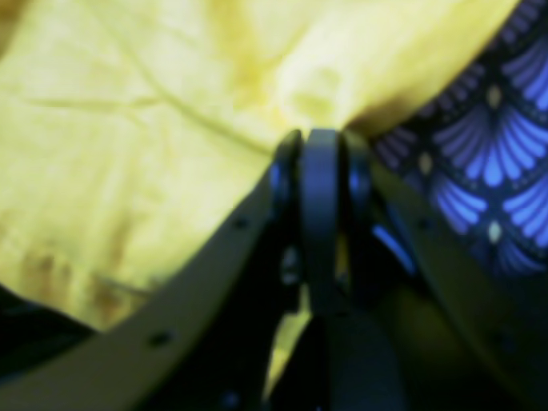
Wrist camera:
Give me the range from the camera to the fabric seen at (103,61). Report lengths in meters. 0.142 meters.
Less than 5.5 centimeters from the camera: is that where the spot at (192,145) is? No.
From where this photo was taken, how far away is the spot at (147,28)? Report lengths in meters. 0.137 meters.
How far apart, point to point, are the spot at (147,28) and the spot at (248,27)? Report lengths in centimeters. 3.1 centimeters.
